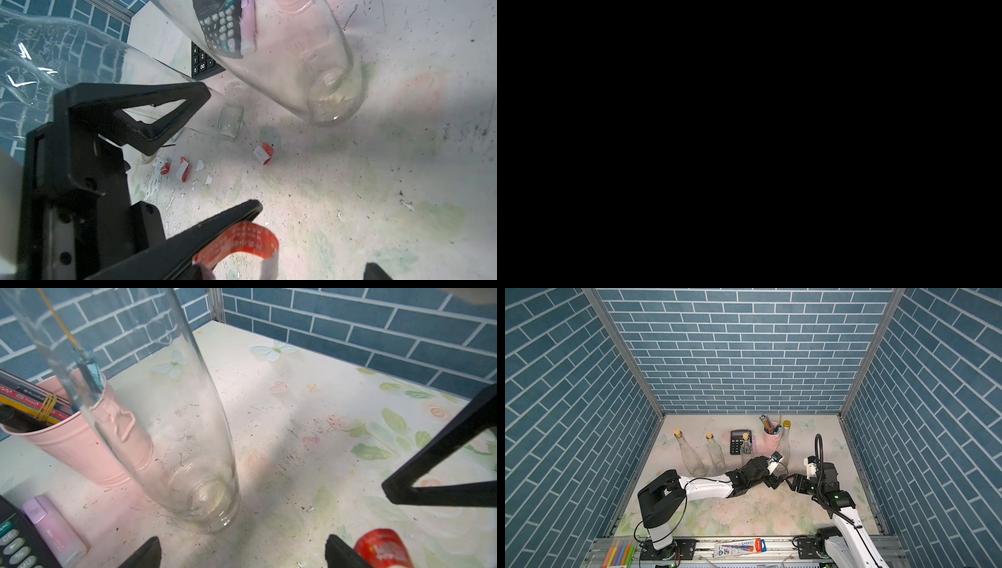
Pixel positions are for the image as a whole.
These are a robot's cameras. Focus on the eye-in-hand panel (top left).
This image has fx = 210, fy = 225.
1. How much does the wrist need to advance for the fingertips to be even with the curled red label at pixel (x=243, y=243), in mm?
18 millimetres
2. Looking at the gripper, is the curled red label at pixel (x=243, y=243) off to its left or its right?
Left
